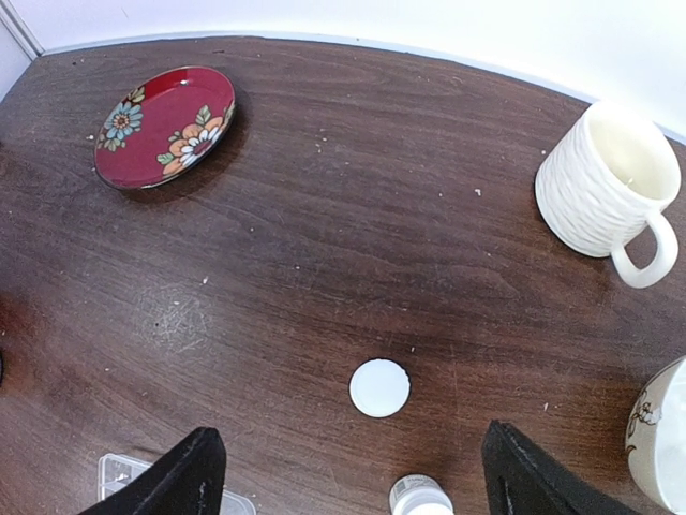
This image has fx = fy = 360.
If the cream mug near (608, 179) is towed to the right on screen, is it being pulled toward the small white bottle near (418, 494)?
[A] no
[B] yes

A

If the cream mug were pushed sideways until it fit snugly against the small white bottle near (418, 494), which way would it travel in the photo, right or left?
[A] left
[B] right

A

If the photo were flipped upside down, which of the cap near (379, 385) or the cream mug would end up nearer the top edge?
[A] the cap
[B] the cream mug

A

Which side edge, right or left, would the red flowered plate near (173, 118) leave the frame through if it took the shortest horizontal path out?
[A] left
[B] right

A

